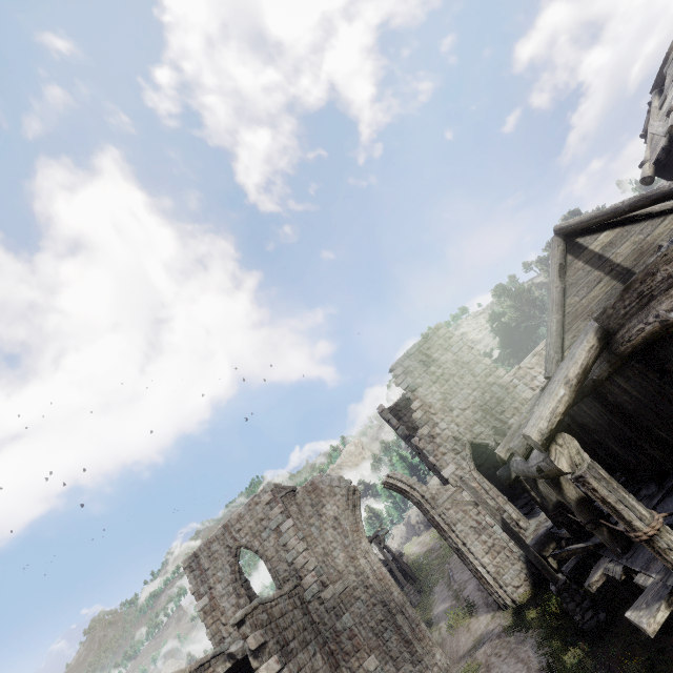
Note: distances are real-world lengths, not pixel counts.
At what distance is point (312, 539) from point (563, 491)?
504 inches

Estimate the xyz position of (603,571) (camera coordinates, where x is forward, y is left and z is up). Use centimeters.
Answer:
(668, -529, -467)

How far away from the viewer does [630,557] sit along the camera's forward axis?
623 centimetres

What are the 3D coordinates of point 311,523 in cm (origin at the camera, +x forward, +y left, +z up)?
(1681, 123, -933)

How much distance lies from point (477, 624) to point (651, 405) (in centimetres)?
1353

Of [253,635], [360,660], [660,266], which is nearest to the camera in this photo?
[660,266]

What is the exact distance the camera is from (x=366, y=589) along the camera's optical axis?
14945 mm

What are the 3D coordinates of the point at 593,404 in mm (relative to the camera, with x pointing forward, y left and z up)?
(8023, -6130, -1617)

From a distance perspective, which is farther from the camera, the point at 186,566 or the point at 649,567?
the point at 186,566

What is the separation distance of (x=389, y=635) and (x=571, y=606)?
801 cm

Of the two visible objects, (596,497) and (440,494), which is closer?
(596,497)

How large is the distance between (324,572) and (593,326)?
1531 cm

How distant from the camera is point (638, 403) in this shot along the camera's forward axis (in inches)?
257

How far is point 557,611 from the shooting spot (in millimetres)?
10688

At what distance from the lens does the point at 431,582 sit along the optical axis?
78.5 feet

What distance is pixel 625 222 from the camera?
11.3 meters

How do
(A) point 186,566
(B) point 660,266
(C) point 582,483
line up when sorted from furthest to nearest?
(A) point 186,566
(C) point 582,483
(B) point 660,266

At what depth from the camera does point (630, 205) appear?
9922mm

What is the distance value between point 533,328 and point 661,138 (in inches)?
1573

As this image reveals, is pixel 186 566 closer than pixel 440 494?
No

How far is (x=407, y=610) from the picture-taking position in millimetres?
14289

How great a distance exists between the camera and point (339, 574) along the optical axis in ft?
50.8

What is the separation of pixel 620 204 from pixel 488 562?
14.3 metres
